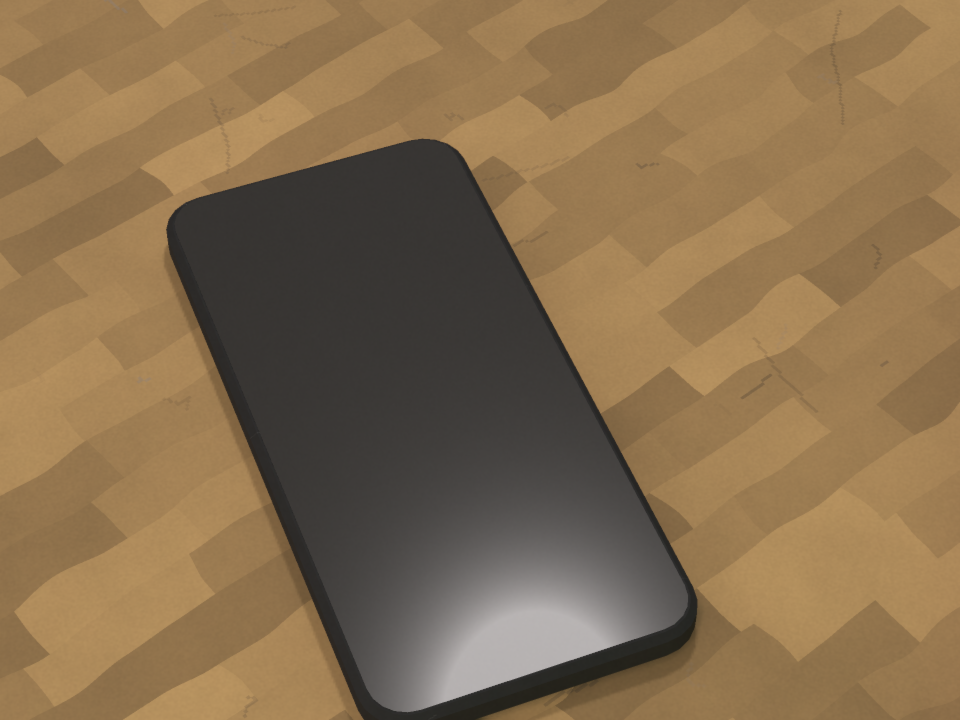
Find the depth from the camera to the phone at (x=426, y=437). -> Roughly 49.8 centimeters.
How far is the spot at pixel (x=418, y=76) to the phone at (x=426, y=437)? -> The distance is about 11.7 centimeters.
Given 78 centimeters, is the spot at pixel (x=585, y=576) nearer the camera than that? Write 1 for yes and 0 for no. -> 1
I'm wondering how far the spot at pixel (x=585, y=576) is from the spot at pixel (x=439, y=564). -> ~2.9 centimeters
